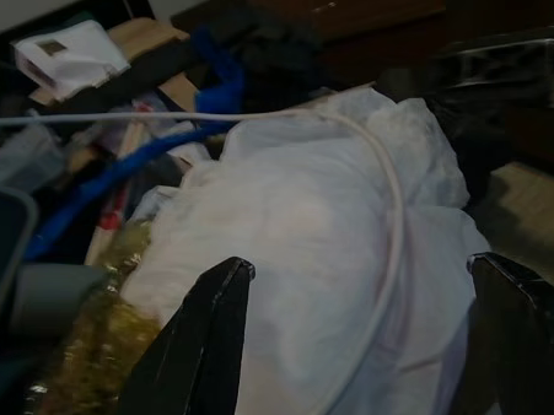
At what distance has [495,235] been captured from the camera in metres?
0.259

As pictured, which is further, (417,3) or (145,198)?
(417,3)

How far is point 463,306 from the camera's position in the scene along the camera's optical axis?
0.519 ft

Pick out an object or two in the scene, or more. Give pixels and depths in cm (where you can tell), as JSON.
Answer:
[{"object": "white cable", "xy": [397, 206]}, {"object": "white plastic bag", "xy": [321, 269], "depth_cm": 14.3}]

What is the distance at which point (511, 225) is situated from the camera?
26.2cm

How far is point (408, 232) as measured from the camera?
0.175 meters

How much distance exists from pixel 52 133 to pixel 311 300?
0.200 meters

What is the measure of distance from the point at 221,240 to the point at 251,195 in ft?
0.069

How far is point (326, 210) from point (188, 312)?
0.080 metres

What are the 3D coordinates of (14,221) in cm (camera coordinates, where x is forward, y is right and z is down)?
(17.5, -8.9, 0.5)

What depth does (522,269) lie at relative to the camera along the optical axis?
93 mm

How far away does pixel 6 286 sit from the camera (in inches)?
6.59

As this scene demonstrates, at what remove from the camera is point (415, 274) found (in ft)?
0.532

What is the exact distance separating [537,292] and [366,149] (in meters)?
0.127

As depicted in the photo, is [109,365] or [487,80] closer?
[109,365]

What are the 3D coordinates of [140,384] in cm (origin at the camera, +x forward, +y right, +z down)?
(7.5, -2.0, 2.6)

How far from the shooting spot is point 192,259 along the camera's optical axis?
155mm

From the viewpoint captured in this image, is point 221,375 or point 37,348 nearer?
point 221,375
